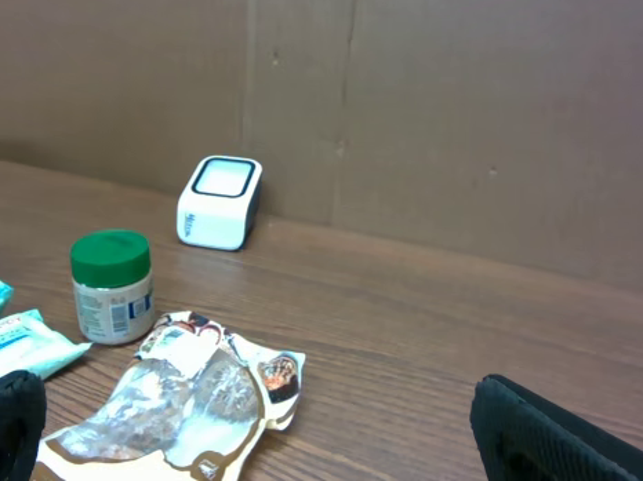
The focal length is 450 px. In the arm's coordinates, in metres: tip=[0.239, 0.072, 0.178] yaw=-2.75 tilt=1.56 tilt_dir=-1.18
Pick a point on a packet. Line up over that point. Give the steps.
Packet: pixel (14, 345)
Where the gripper would land: below the picture
Error right in the picture ≈ -0.182 m
Error up in the picture ≈ 0.203 m
Picture right, in the arm's axes = (cos(yaw), sin(yaw)) = (cos(-2.75), sin(-2.75)) = (-0.924, -0.382)
Picture up, in the arm's axes = (-sin(yaw), cos(yaw)) = (0.382, -0.924)
Move = error right × picture right + error up × picture up = -0.182 × (-0.924, -0.382) + 0.203 × (0.382, -0.924) = (0.246, -0.118) m
Goal = tip + move = (0.239, 0.072) + (0.246, -0.118) = (0.485, -0.046) m
Length of the move = √(0.246² + (-0.118)²) = 0.273 m
Lined up to begin with (within 0.02 m)? 0.273 ≥ 0.02, so no
